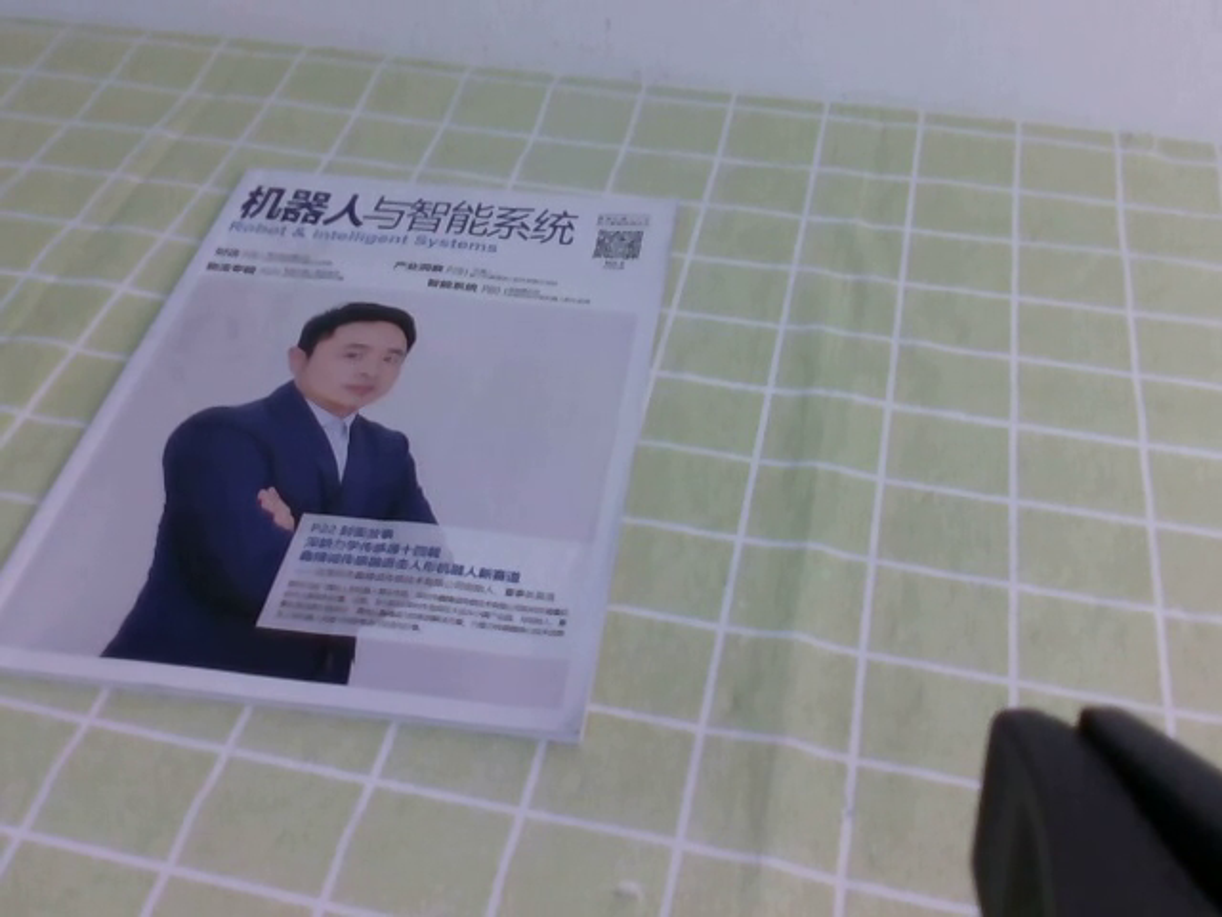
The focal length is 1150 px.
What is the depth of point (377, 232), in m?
0.54
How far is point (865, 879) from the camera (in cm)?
33.6
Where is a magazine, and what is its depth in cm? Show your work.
Position in the image: (340, 491)
Edge pixels: (102, 407), (629, 473)
Size in the image = √((629 - 102)² + (473 - 407)²) = 531 px
Physical size ≈ 21.3 cm
Depth = focal length × physical size / size in the image = 1150 × 21.3 / 531 = 46.1 cm
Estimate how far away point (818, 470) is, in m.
0.44
